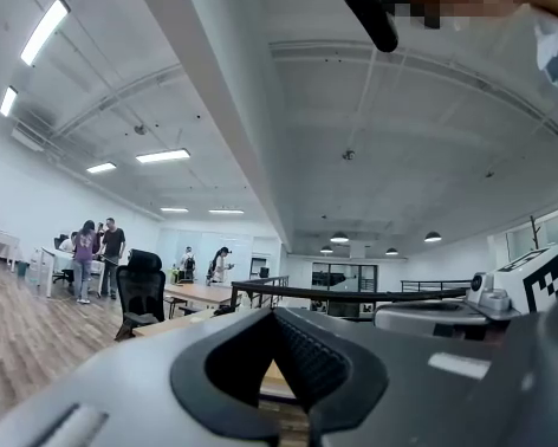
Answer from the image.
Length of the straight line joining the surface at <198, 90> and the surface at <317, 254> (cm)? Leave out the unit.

661.0

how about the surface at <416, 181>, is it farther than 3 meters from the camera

yes

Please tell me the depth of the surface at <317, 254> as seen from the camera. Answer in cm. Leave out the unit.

685.1

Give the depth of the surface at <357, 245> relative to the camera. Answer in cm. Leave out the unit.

659.8

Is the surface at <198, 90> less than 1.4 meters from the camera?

yes

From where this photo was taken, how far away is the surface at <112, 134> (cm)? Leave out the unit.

296.1

